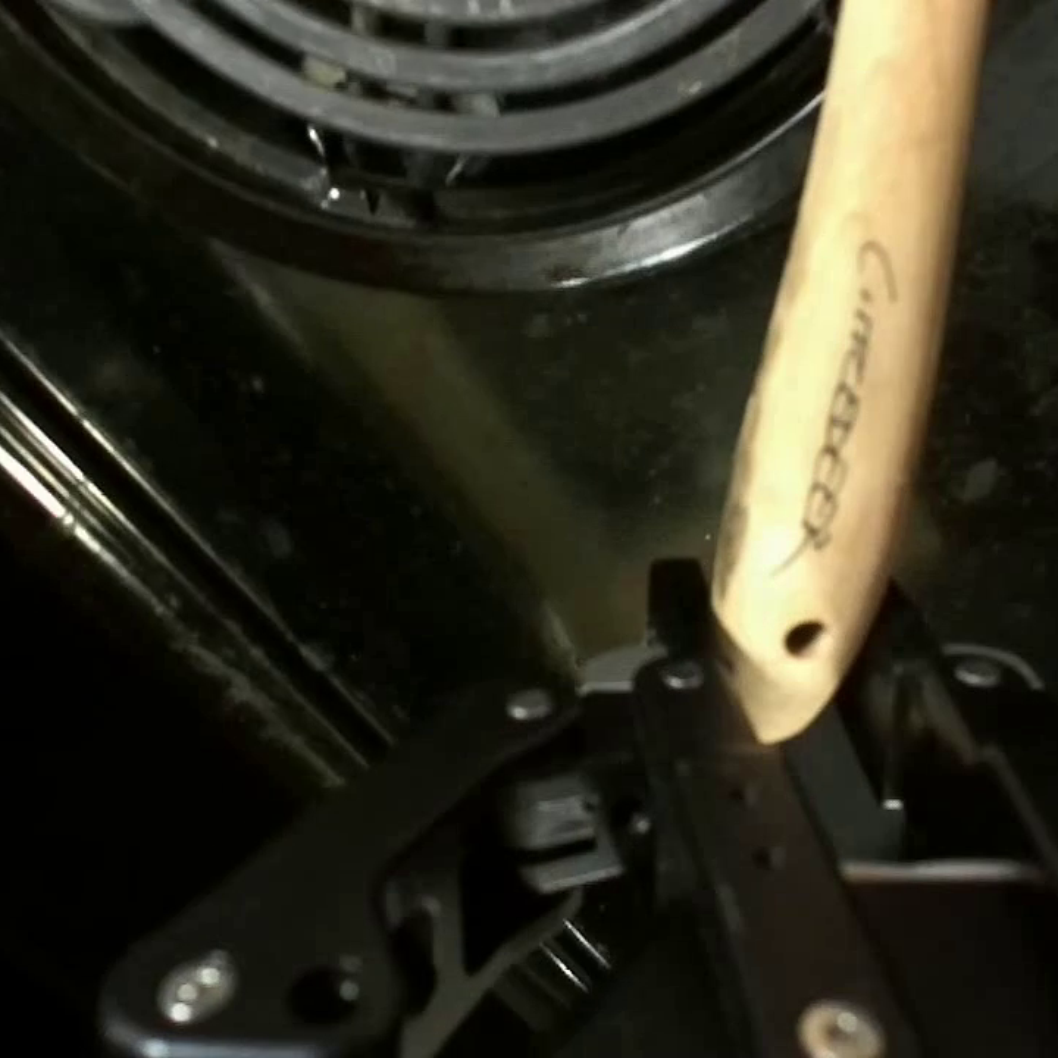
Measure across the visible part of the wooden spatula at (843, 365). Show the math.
True span ~ 2.2 cm
Edge pixels: (764, 348), (933, 385)
Span in pixels = sqrt((933 - 764)**2 + (385 - 348)**2) = 173 px
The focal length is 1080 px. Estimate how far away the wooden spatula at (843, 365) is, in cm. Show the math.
Depth = focal length * true span / span in pixels = 1080 * 2.2 / 173 = 13.7 cm
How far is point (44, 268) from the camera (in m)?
0.233
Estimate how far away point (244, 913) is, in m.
0.089
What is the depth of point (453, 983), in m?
0.104
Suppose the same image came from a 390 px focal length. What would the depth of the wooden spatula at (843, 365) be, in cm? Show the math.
Depth = focal length * true span / span in pixels = 390 * 2.2 / 173 = 5.0 cm
